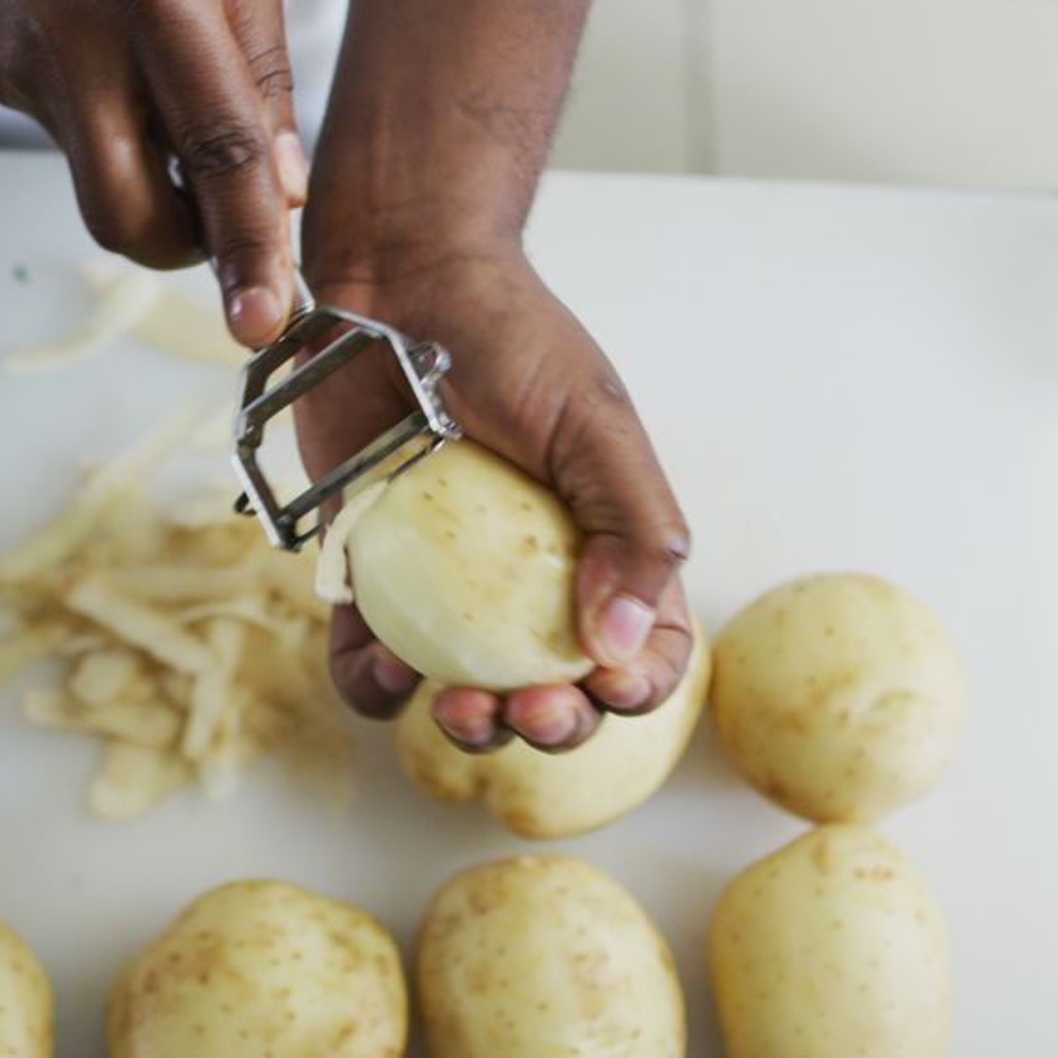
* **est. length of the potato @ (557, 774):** 8 cm
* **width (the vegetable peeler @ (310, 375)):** 6 cm
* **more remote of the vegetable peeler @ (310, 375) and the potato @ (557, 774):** The potato
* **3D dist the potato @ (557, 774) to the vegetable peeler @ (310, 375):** 16 cm
